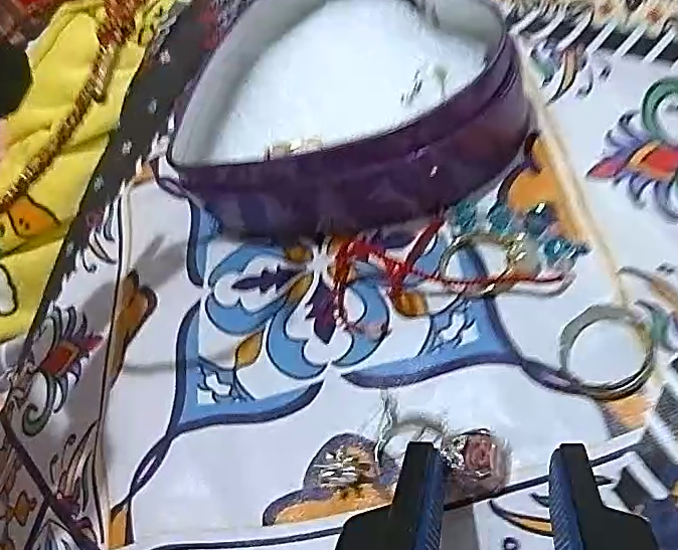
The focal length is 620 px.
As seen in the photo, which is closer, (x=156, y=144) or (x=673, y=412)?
(x=673, y=412)

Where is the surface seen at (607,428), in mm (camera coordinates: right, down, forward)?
(55, 32, 118)

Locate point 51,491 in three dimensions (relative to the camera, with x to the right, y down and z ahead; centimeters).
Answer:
(-8.9, 6.1, 16.4)

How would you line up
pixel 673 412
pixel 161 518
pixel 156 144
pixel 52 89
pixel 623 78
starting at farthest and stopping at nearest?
pixel 52 89, pixel 156 144, pixel 623 78, pixel 161 518, pixel 673 412

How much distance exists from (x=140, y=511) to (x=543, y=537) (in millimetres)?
98

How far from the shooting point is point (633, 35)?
161 mm

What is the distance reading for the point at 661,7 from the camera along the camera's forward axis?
0.154 m

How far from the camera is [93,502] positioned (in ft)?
0.504

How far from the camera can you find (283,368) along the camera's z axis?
0.154 metres

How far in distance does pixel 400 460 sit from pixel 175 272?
0.093 metres

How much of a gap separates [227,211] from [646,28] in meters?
0.133

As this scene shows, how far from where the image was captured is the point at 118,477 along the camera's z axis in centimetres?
15.3

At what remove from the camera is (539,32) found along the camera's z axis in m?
0.185

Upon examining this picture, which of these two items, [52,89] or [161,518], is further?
[52,89]

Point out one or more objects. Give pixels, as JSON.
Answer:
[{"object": "larger ring", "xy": [608, 352]}, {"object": "small rings", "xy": [467, 452]}]

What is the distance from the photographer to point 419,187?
0.518 feet

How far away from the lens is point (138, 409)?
16.1 centimetres

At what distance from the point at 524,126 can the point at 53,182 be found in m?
0.370
